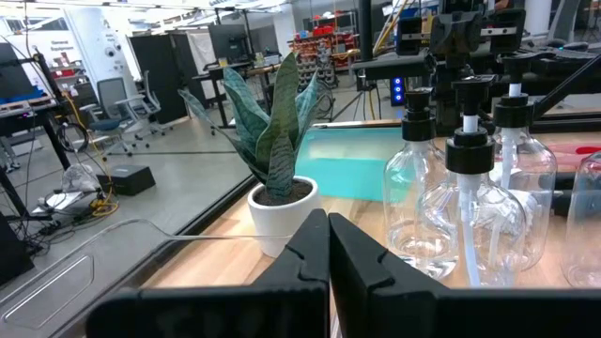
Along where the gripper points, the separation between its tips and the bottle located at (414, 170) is 154 mm.
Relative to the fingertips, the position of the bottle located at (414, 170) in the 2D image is higher.
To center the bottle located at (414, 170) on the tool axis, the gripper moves 87 mm to the right and 34 mm down.
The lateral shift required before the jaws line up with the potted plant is 36 mm to the left.
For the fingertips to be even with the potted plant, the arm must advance 286 mm.
